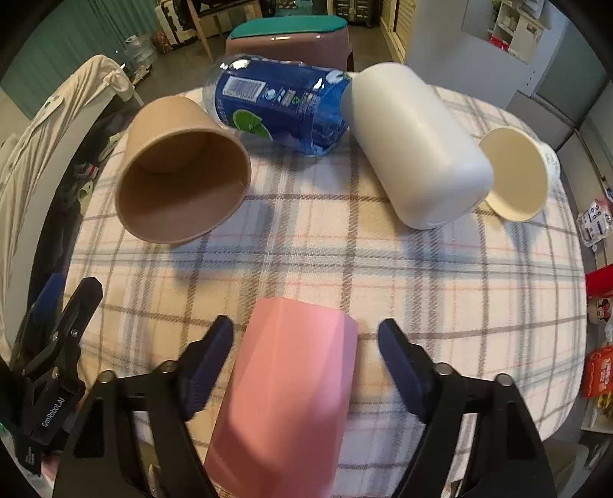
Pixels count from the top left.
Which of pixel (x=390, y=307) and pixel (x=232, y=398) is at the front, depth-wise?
Going with pixel (x=232, y=398).
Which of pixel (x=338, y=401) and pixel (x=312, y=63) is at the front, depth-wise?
Going with pixel (x=338, y=401).
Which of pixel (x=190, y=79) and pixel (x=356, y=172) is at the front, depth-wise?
Going with pixel (x=356, y=172).
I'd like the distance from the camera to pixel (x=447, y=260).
Roughly 0.141 m from the viewpoint.
